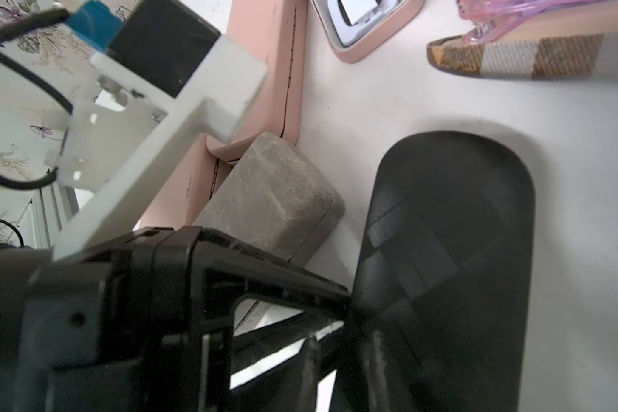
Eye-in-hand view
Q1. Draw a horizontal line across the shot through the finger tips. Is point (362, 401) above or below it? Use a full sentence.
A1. Point (362, 401) appears below the finger tips in the shot.

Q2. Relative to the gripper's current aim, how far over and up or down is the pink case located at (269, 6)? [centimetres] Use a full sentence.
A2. For the TCP to aim directly at the pink case located at (269, 6), the required in-plane correction is 5 centimeters left and 11 centimeters up.

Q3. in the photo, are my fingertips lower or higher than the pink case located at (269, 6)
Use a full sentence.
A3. In the photo, the fingertips appear lower than the pink case located at (269, 6).

